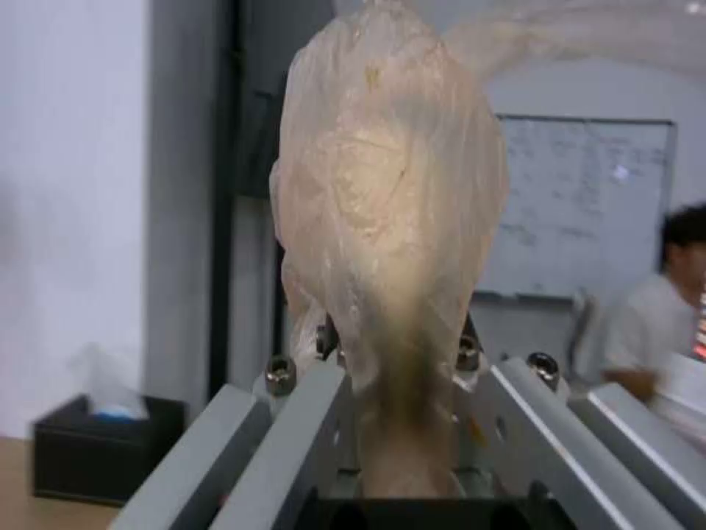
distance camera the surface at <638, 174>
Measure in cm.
Its depth is about 232.5 centimetres.
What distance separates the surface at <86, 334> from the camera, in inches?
That's 26.5 inches.
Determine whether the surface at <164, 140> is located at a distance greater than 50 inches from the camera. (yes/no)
no
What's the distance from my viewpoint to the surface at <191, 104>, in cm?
Close to 79.5 centimetres.
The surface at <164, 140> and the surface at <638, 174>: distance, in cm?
Looks like 278.1 centimetres.
